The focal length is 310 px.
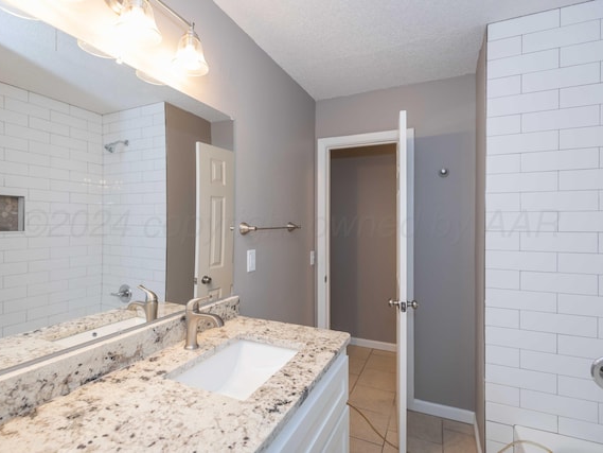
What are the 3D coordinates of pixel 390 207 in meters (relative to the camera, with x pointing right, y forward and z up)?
(0.89, 3.13, 0.19)

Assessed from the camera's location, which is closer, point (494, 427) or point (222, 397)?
point (222, 397)

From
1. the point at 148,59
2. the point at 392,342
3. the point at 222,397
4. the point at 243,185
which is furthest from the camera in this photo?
the point at 392,342

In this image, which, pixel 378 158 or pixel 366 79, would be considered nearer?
pixel 366 79

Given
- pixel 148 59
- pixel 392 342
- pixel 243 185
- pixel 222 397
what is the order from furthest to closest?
pixel 392 342, pixel 243 185, pixel 148 59, pixel 222 397

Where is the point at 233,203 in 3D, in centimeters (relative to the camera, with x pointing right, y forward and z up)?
(-34, 150, 12)

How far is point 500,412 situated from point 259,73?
2.22 metres

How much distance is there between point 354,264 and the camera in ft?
10.9

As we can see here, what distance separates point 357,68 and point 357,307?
233cm

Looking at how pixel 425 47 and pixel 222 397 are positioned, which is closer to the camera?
pixel 222 397

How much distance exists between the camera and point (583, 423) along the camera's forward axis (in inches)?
57.8

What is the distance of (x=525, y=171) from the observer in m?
1.56

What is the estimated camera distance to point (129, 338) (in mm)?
943

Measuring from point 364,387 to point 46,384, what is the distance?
2.28m

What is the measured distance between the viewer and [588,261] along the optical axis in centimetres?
146

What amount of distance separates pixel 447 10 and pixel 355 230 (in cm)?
218

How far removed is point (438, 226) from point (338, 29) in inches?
55.1

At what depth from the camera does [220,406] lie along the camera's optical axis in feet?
2.39

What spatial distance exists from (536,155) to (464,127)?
646mm

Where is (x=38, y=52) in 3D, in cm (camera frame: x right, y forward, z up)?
(-67, 75, 44)

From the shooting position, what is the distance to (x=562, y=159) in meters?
1.49

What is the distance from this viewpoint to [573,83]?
1.47 meters

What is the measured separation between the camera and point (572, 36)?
1.47 m
